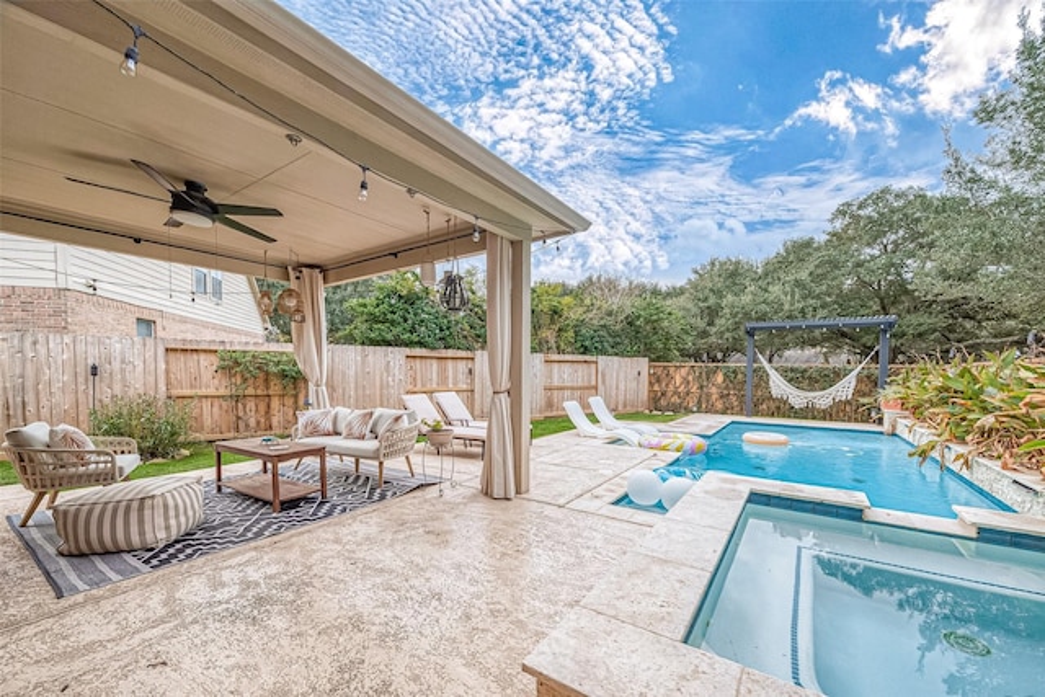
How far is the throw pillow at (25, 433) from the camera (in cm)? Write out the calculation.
Edge pixels: (4, 434), (49, 434)
Actual size ≈ 35.5 cm
Size in the image = 49 − 4 = 45 px
Focal length ≈ 430 px
Depth = focal length × actual size ÷ size in the image = 430 × 35.5 ÷ 45 = 339.2 cm
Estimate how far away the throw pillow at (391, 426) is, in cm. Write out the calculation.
Edge pixels: (374, 431), (407, 417)
Actual size ≈ 38.8 cm
Size in the image = √((407 − 374)² + (431 − 417)²) = 36 px
Depth = focal length × actual size ÷ size in the image = 430 × 38.8 ÷ 36 = 463.4 cm
